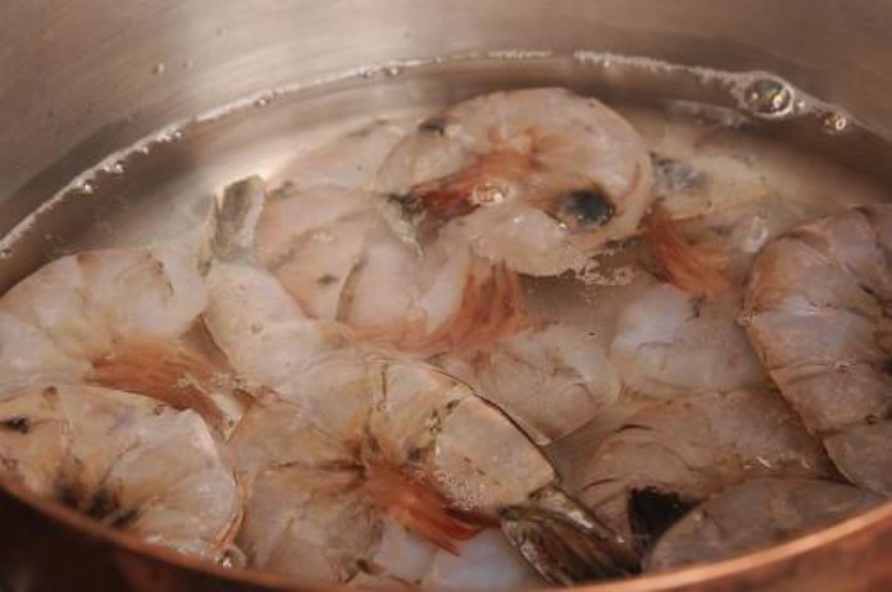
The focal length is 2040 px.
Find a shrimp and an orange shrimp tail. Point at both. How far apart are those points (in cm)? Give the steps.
Shrimp: pixel (371, 439), depth ~ 38.0 cm
Orange shrimp tail: pixel (468, 321), depth ~ 42.2 cm
Difference in the image plane ~ 2.8 cm
Depth difference = 42.2 - 38.0 = 4.2 cm
Total distance = sqrt(difference in the image plane**2 + depth difference**2) = sqrt(2.8**2 + 4.2**2) = 5.0 cm
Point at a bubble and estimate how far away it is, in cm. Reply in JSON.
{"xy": [769, 98], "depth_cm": 48.6}
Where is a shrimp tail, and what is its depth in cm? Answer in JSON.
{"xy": [159, 377], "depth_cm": 41.8}
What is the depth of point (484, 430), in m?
0.367
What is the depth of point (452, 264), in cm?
43.3
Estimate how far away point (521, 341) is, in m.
0.414
